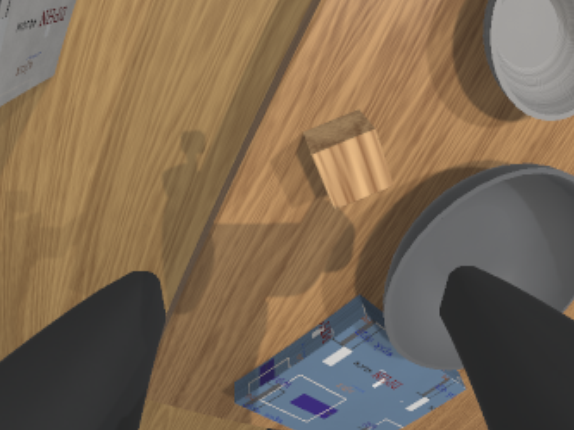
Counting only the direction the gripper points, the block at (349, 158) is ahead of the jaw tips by 0.098 m.
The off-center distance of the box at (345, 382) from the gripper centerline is 0.047 m right.
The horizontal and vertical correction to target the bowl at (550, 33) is 0.146 m right and 0.065 m up.
